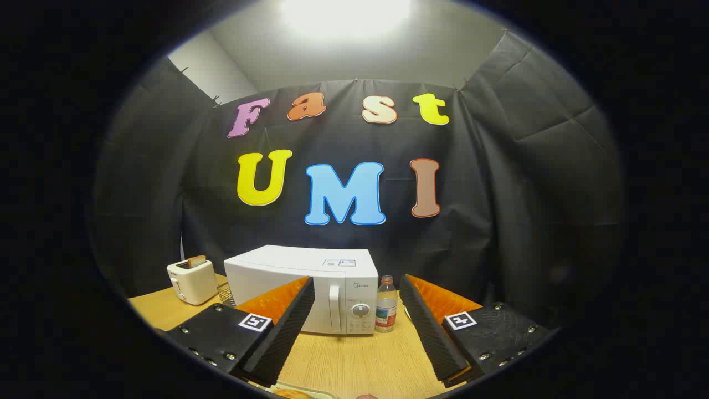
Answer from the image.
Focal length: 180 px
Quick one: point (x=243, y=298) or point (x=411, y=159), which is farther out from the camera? point (x=411, y=159)
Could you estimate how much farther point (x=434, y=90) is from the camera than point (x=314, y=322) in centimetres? 45.7
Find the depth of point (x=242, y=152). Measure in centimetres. 79.6
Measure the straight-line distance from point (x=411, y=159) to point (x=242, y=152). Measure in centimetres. 87.0
